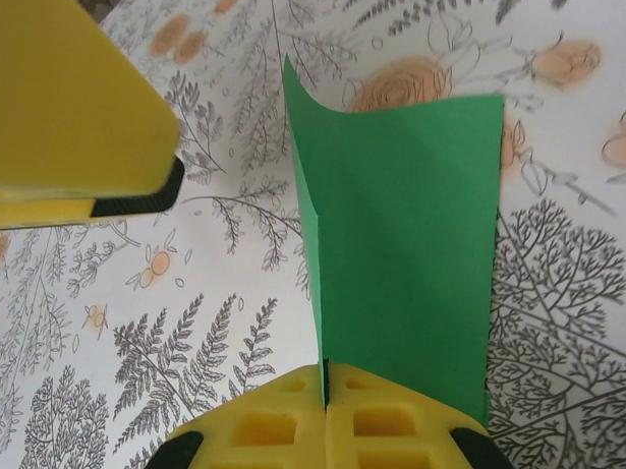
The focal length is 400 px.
(1) Let me know the depth of the paper plane at (409, 244).
Solution: About 0.124 metres
(2) Compared with the spot at (107, 192), is the spot at (57, 415) closer to the camera?
Solution: No
(3) What's the distance to the spot at (395, 185) from the camera position?
Solution: About 0.135 metres
(4) Distance from the spot at (545, 91) to the paper plane at (409, 244)?
Solution: About 0.067 metres
(5) Work out how much farther the spot at (65, 245) lies from the camera than the spot at (335, 377) does.
Solution: About 0.161 metres
